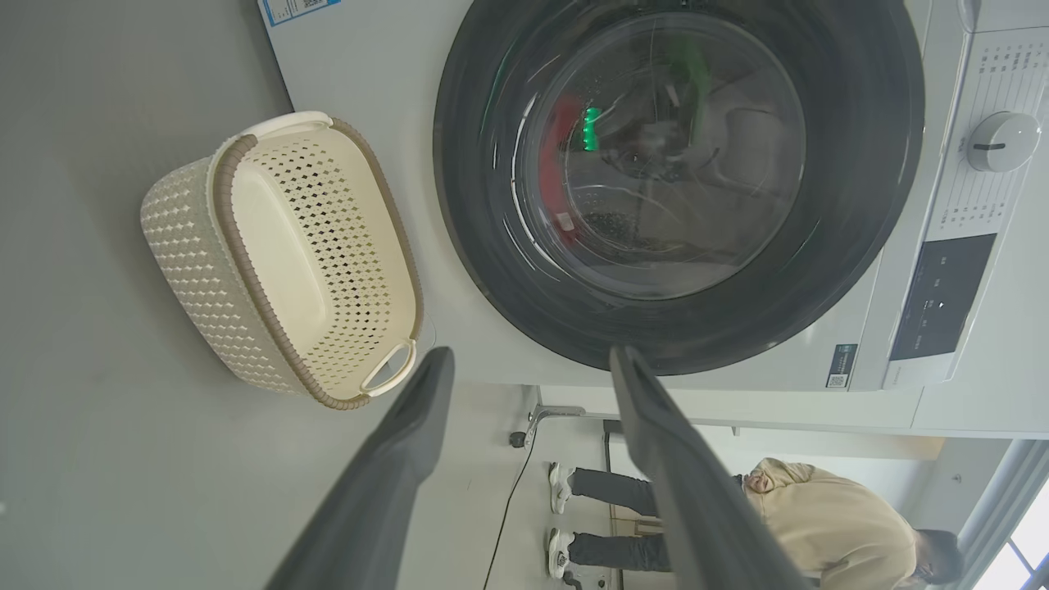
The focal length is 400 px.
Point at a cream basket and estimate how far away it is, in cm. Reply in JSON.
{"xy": [271, 224], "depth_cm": 41.8}
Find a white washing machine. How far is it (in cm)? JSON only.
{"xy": [705, 179], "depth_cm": 38.5}
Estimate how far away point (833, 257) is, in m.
0.35
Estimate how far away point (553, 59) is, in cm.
34.0
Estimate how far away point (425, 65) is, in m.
0.36
